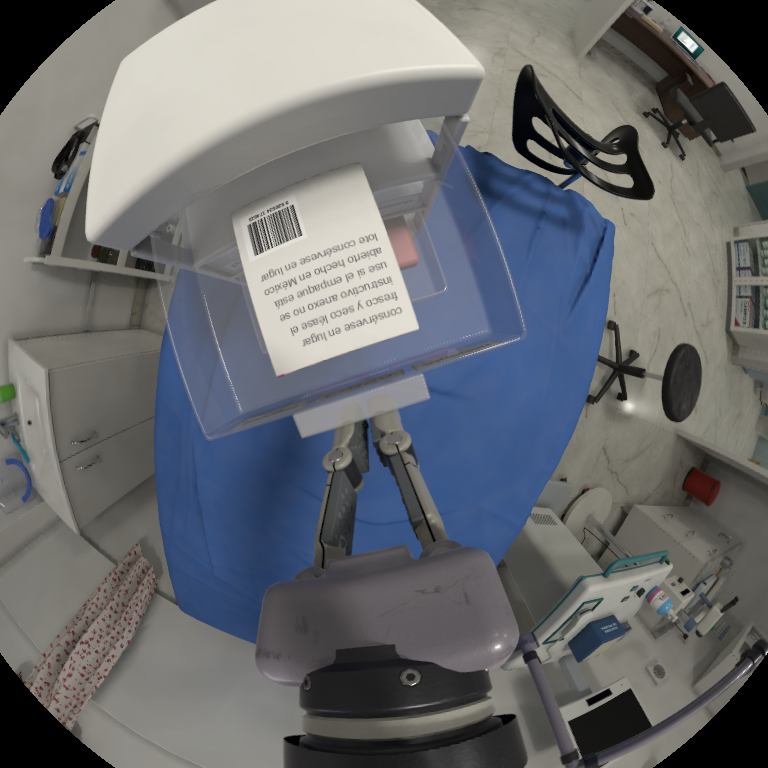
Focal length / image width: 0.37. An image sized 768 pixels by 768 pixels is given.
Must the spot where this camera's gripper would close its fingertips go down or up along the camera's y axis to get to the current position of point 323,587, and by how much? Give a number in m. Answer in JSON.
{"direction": "down", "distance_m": 0.022}

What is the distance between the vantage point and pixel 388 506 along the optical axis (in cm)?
42.0

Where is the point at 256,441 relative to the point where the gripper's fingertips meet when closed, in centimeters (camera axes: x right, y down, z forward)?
(-18.8, 6.7, 26.9)

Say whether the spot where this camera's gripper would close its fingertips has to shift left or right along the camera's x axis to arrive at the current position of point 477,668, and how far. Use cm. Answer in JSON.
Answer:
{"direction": "right", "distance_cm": 2.3}

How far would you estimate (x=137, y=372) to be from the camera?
2.605 ft

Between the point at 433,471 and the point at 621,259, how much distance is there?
1678 millimetres

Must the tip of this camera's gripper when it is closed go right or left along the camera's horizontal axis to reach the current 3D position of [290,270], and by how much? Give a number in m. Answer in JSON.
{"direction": "left", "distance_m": 0.036}

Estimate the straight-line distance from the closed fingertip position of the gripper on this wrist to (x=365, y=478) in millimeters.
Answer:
307

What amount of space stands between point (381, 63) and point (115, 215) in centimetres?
11.3

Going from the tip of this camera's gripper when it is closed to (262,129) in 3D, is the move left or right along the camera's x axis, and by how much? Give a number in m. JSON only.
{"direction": "left", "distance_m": 0.035}

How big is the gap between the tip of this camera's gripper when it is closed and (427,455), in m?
0.298

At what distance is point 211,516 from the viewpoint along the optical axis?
1.396ft

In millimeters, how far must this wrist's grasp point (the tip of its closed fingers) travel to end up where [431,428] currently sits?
282

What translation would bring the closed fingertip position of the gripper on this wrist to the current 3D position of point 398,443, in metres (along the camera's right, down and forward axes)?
(0.012, 0.000, -0.028)

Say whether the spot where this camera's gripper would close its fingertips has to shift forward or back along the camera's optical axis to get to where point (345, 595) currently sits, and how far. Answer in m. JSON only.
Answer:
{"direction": "back", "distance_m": 0.082}

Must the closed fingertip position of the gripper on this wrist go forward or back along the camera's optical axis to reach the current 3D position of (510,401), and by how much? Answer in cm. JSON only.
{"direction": "forward", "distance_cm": 26.2}

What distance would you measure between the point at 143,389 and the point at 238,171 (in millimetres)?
1197

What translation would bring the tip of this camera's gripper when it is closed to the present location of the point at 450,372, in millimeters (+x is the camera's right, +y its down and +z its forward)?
(98, -37, 253)

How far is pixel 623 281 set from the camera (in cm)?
112.0

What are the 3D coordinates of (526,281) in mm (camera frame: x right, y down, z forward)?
(206, -149, 355)
